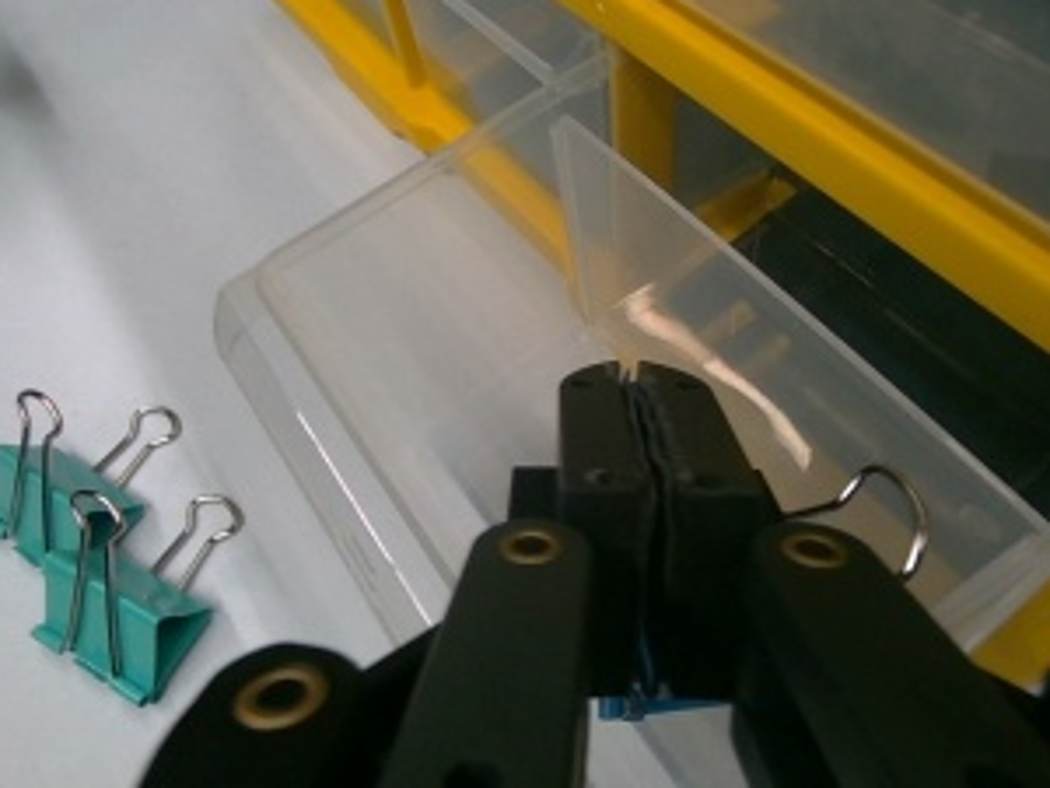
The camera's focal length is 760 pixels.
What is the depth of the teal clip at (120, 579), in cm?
19.9
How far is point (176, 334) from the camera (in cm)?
26.5
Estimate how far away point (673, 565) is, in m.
0.08
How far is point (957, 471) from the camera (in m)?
0.12
